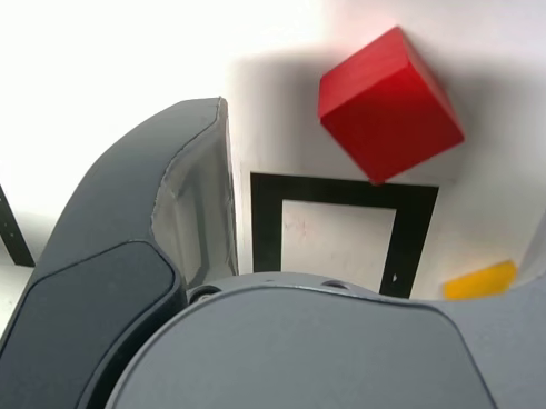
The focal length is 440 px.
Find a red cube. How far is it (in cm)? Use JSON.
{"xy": [384, 106], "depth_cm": 16.0}
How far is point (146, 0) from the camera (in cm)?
20.0
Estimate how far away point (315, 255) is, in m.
0.264
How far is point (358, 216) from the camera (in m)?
0.241
